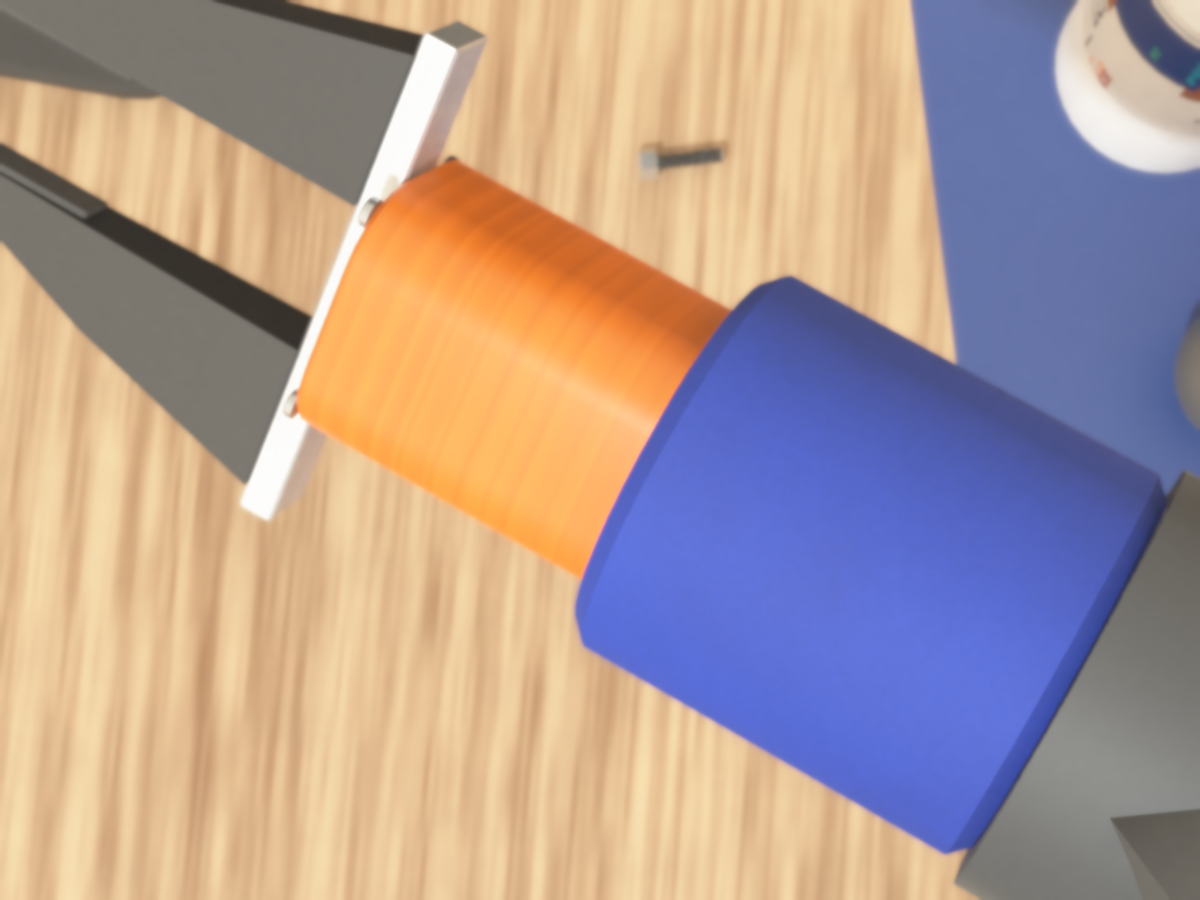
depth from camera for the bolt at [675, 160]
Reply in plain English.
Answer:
Around 714 mm.
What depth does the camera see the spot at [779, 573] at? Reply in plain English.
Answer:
It's roughly 356 mm from the lens.
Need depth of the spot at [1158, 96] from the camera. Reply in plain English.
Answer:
About 658 mm from the camera.
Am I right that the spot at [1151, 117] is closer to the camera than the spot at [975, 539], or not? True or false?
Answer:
False.
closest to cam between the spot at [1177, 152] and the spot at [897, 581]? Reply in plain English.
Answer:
Pretty sure it's the spot at [897, 581].
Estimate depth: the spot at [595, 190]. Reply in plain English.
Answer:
It's about 719 mm away.
